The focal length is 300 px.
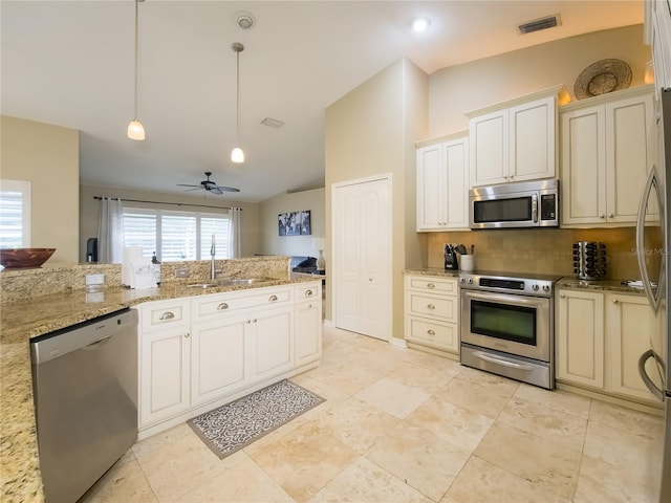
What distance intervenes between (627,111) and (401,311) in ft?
8.79

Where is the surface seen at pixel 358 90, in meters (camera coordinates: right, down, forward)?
(0.30, -2.17, 3.99)

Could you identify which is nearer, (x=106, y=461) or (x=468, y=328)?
(x=106, y=461)

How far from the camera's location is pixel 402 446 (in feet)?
5.97

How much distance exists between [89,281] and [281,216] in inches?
263

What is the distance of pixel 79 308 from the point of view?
1.54 m

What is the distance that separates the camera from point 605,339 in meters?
2.26

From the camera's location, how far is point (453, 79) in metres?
3.74

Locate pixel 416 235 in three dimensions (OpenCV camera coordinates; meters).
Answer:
(1.01, -0.20, 3.70)

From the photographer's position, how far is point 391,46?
11.0ft

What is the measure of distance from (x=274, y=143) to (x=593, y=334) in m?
5.14

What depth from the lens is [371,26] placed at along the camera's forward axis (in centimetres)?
304

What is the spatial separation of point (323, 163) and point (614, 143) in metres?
5.22

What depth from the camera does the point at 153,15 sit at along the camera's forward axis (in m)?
2.76

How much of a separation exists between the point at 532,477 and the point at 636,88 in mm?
2905

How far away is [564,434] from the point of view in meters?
1.92

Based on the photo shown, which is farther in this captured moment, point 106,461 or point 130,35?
point 130,35

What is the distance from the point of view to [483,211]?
120 inches

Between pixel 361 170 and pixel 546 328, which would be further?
pixel 361 170

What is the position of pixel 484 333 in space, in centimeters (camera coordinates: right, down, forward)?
(143, 79, 283)

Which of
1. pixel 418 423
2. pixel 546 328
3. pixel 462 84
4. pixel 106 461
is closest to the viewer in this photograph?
pixel 106 461

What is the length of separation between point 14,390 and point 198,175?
6.72 meters

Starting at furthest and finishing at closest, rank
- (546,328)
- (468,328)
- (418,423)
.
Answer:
(468,328) > (546,328) > (418,423)
